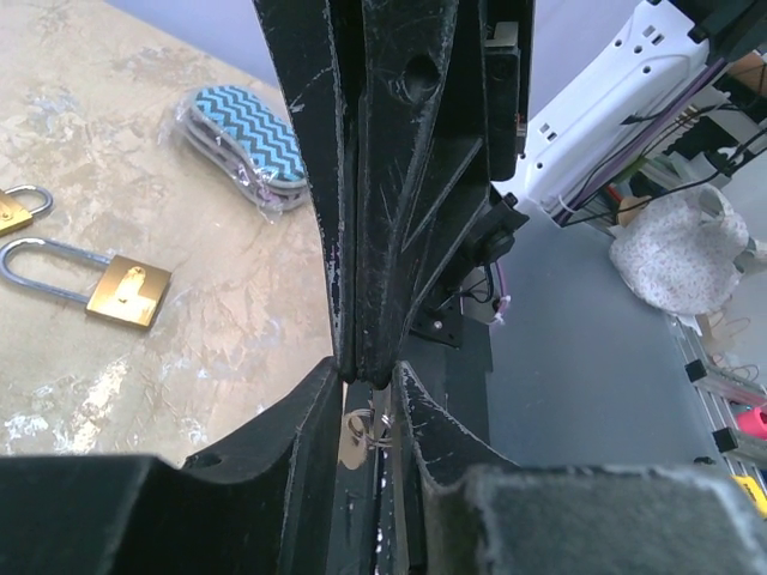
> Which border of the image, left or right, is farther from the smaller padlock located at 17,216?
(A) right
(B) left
A
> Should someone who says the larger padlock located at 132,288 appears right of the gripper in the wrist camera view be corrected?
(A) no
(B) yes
B
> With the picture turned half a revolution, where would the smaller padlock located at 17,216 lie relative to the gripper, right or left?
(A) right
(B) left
A
